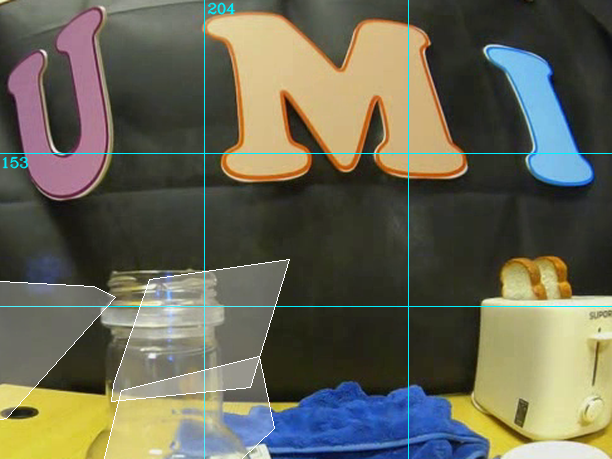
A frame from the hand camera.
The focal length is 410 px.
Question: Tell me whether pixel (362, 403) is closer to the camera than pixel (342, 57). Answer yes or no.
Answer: Yes.

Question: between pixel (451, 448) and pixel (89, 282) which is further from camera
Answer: Pixel (89, 282).

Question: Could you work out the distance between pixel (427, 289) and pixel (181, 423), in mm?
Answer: 509 mm.

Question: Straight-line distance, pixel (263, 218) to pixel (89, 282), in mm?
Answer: 287 mm.

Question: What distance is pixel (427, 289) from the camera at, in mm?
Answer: 564 mm.

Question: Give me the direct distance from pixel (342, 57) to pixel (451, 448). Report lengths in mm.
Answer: 582 mm.

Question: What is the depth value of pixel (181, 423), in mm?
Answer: 103 mm.

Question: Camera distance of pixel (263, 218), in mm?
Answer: 555 mm.

